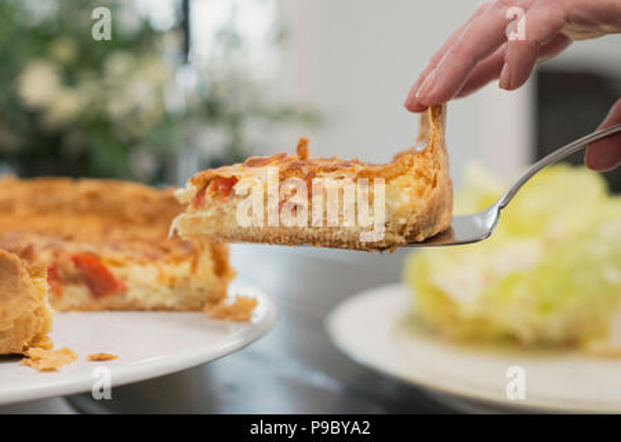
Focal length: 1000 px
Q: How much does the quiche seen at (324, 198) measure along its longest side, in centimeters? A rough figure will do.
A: 13 cm
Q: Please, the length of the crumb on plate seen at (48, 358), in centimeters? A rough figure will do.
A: 2 cm
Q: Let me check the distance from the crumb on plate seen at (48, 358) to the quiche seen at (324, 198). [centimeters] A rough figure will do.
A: 14 cm
